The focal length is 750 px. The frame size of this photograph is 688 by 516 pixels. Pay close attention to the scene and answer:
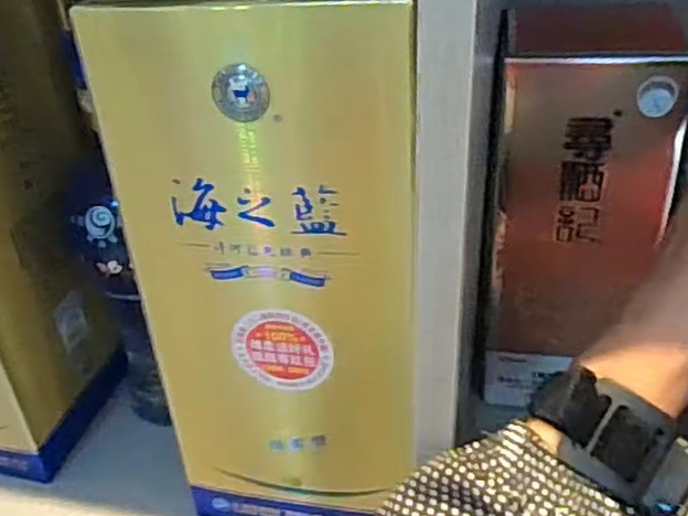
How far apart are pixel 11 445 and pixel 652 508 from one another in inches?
14.08

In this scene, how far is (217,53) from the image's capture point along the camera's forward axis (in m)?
0.275

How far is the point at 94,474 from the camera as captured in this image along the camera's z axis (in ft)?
1.673

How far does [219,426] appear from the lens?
0.397 meters

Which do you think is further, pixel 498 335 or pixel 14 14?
pixel 498 335

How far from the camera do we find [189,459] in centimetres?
41.6

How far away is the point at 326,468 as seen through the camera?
0.401m

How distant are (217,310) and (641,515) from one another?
195 mm

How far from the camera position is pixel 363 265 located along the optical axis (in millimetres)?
321

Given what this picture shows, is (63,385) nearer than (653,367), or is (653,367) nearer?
(653,367)

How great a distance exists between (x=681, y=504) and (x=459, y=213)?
0.145m

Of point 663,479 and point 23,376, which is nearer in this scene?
point 663,479

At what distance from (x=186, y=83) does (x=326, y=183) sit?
67 millimetres

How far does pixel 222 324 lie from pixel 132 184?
0.262 feet

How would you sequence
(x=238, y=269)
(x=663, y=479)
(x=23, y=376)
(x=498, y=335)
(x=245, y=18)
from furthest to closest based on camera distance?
(x=498, y=335) > (x=23, y=376) > (x=238, y=269) > (x=663, y=479) > (x=245, y=18)

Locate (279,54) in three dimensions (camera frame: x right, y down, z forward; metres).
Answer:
(-0.025, -0.075, 0.275)

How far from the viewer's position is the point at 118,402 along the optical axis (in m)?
0.523

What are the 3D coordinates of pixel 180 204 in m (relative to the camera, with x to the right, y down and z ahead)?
(-0.071, -0.023, 0.318)

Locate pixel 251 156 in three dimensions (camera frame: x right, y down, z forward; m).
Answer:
(-0.038, -0.041, 0.299)

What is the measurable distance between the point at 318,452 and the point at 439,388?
11.3 centimetres

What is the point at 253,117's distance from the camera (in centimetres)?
28.7

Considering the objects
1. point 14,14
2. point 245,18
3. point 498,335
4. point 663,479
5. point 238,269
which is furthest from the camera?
point 498,335

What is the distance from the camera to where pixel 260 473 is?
412mm
